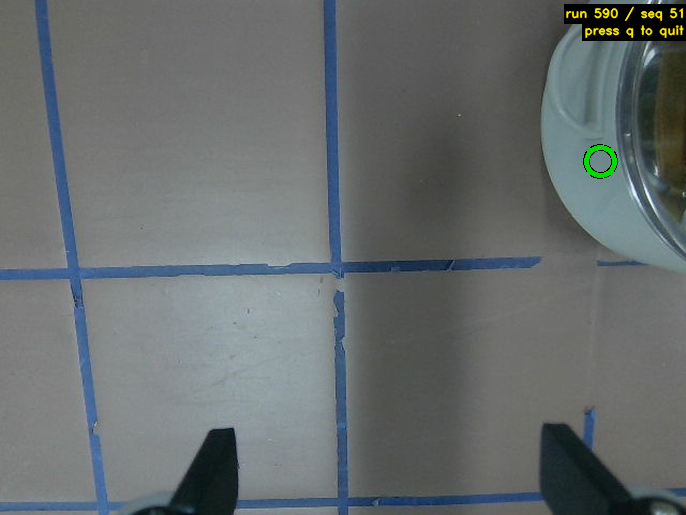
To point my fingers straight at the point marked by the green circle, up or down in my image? Up.
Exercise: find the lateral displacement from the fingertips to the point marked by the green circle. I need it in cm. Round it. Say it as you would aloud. Right by sixteen centimetres.
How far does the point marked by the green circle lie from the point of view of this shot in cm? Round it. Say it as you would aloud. Thirty-three centimetres.
